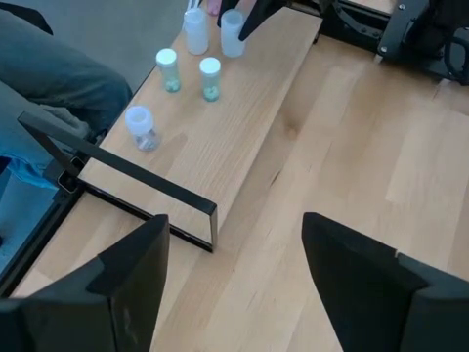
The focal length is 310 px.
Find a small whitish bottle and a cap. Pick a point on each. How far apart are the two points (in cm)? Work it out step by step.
Small whitish bottle: pixel (209, 64), depth ≈ 39.6 cm
Cap: pixel (138, 115), depth ≈ 36.9 cm
Offset in the image plane ≈ 10.9 cm
Depth offset = 39.6 − 36.9 = 2.7 cm
Straight-line distance = √(offset in the image plane² + depth offset²) = √(10.9² + 2.7²) = 11.2 cm
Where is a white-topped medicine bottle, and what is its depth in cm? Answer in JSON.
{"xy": [194, 18], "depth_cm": 43.3}
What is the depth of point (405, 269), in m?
0.066
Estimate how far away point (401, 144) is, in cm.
46.3
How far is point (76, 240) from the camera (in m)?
0.421
